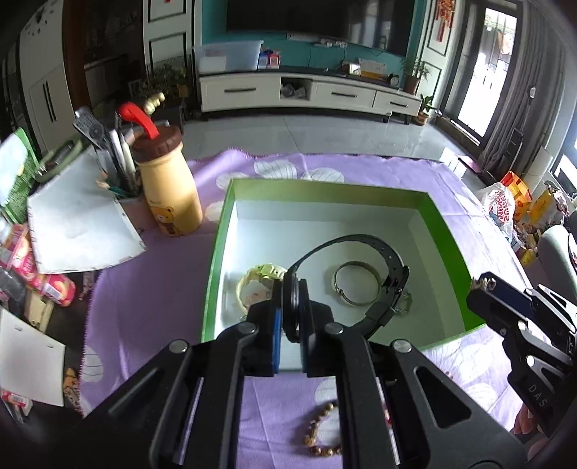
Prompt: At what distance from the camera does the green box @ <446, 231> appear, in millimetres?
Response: 234 mm

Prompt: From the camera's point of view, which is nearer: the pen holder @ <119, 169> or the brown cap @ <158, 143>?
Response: The brown cap

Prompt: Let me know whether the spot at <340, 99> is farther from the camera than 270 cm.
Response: No

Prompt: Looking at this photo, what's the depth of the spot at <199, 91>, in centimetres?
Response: 132.2 cm

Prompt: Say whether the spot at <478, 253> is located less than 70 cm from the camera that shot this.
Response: Yes

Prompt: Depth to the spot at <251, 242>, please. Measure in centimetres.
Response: 28.4 cm

